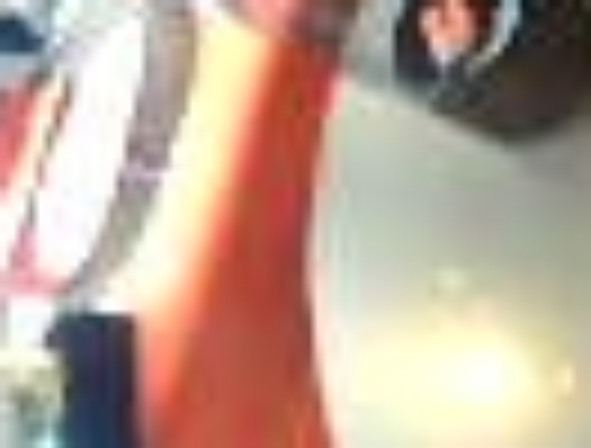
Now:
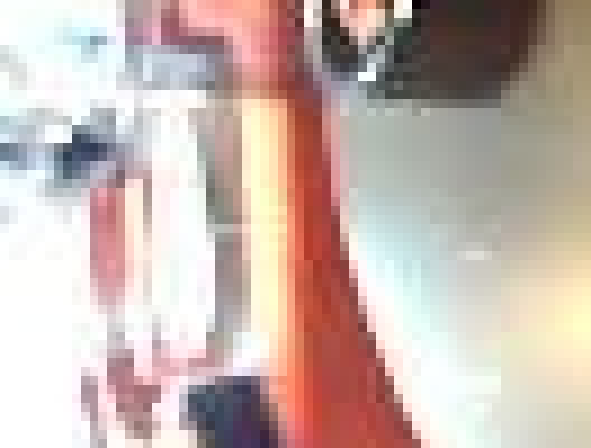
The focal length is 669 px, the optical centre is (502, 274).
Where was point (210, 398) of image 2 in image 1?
[84, 328]
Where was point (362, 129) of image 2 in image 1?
[365, 128]
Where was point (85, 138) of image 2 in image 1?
[16, 26]
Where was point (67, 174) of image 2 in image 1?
out of view
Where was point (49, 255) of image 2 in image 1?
out of view
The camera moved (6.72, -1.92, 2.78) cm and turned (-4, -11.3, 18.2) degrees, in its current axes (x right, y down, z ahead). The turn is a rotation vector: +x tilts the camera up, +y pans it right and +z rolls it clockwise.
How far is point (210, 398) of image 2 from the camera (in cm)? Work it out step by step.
Same point in image 1: (84, 328)
Lens distortion: too large to triangulate
Depth by eye ≈ 109.2 cm
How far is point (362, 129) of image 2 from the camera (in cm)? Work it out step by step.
Same point in image 1: (365, 128)
Lens distortion: small
Without the rotation = (365, 128) rotated by (4, 11.3, -18.2) degrees = (450, 113)
Parallax in x = 450 − 362 = 88 px
Pixels from centre = 450 − 502 = -52 px
Depth = (focal length × move right − pixels from centre × move ahead) / parallax = (669 × 6.72 − (-52) × 2.78) / 88 = (4495.68 − (-144.56)) / 88 = 4640.24 / 88 = 52.7 cm
